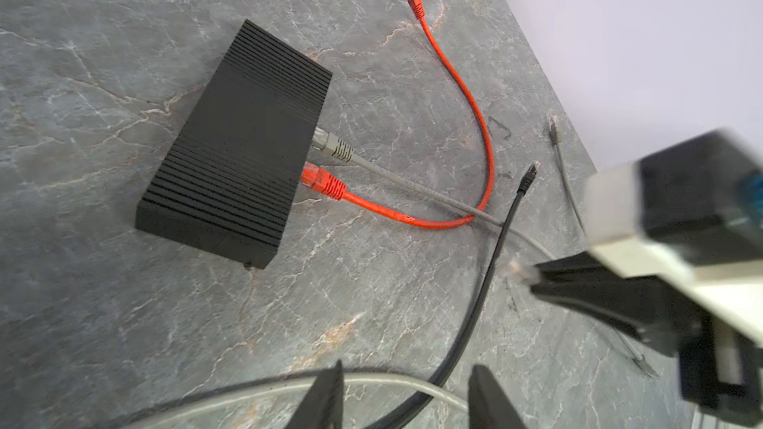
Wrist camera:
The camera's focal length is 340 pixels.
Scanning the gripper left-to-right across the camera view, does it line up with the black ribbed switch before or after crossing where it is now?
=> before
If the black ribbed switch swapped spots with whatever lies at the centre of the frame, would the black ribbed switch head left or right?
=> right
